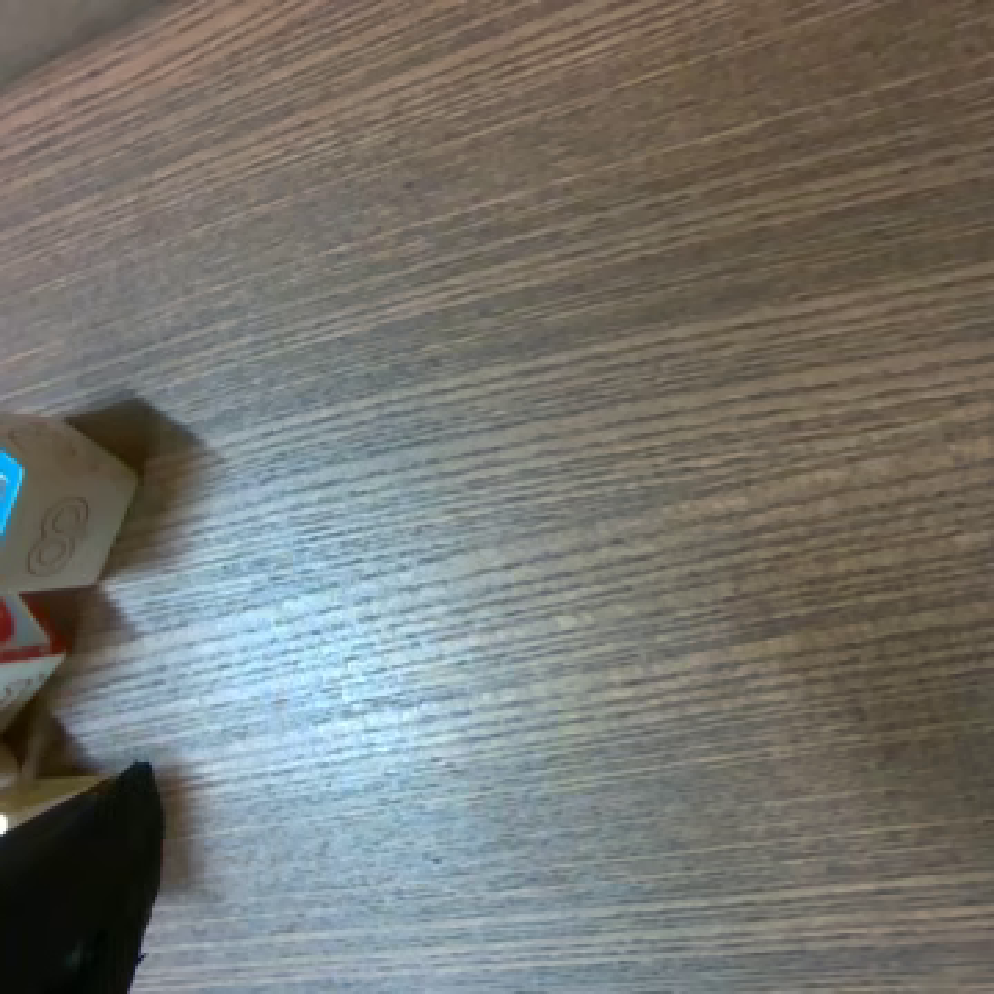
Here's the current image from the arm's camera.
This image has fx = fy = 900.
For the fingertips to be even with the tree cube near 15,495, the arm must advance 8.8 centimetres.
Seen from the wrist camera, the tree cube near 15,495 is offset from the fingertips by 11.6 centimetres left.
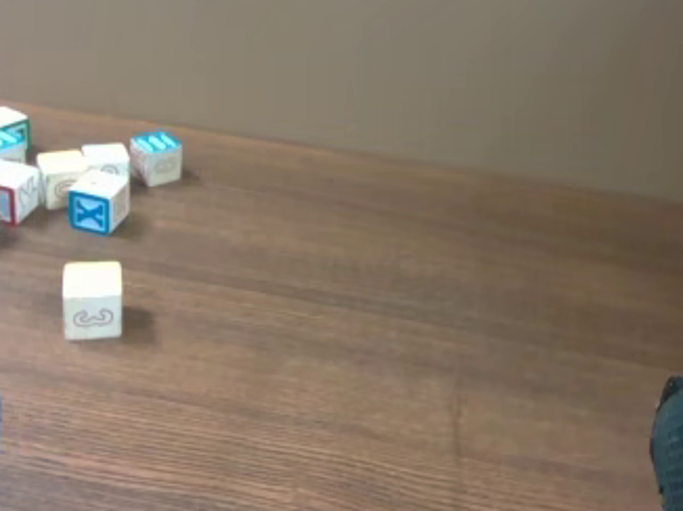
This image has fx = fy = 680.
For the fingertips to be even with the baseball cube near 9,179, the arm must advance 33.1 centimetres.
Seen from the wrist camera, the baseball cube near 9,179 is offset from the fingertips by 21.4 centimetres left.
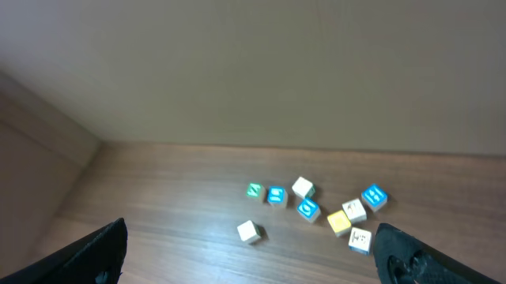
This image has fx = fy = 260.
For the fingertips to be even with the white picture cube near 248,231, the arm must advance 30.0 centimetres.
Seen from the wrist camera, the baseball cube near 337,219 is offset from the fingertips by 14.7 centimetres right.
